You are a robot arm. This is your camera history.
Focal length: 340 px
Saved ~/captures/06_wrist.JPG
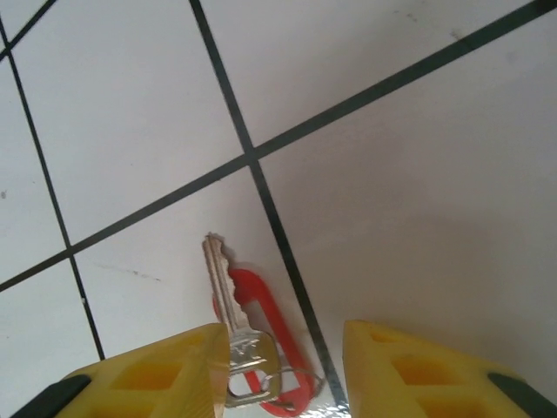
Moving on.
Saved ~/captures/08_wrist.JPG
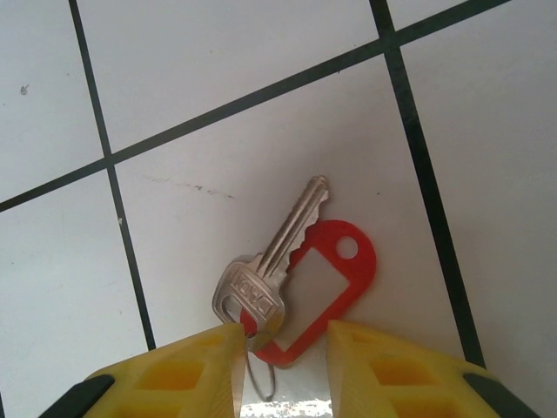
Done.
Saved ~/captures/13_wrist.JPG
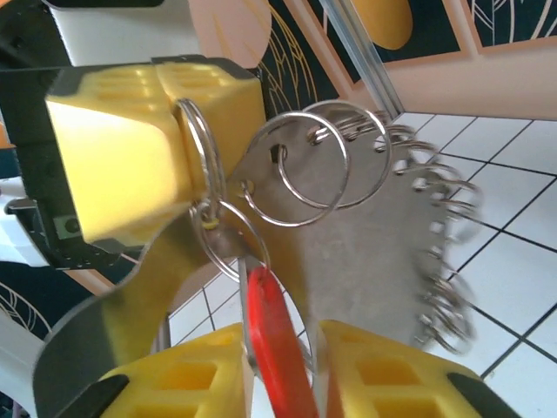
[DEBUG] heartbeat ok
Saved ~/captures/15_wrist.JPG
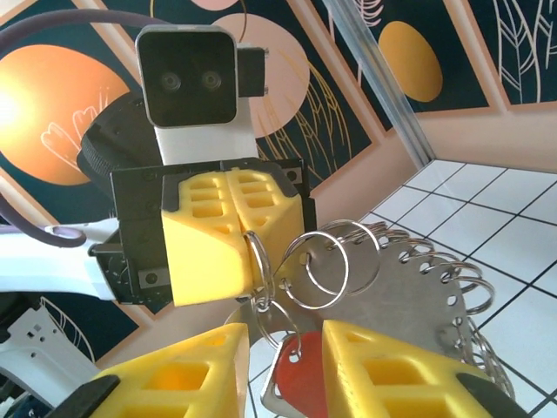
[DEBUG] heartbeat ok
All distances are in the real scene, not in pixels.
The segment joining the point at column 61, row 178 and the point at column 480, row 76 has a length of 31.3in.
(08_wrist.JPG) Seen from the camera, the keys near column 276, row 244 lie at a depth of 3.9in.
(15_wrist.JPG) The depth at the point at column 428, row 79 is 26.9in.
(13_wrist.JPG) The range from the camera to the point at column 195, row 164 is 2.5in.
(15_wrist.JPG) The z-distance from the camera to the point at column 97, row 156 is 9.2in.
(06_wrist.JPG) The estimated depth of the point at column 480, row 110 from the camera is 3.2in.
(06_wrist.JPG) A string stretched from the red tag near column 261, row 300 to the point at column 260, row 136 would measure 2.0in.
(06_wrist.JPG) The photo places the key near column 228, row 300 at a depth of 4.5in.
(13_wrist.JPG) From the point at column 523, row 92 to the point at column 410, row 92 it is 10.1in.
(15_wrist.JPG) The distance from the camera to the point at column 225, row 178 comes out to 5.6in.
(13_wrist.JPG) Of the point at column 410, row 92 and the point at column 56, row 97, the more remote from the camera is the point at column 410, row 92.
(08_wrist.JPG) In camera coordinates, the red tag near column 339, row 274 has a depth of 3.7in.
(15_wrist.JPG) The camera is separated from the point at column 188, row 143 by 6.6in.
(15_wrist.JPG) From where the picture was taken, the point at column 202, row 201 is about 4.9in away.
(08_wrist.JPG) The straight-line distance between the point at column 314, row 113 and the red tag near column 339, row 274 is 1.7in.
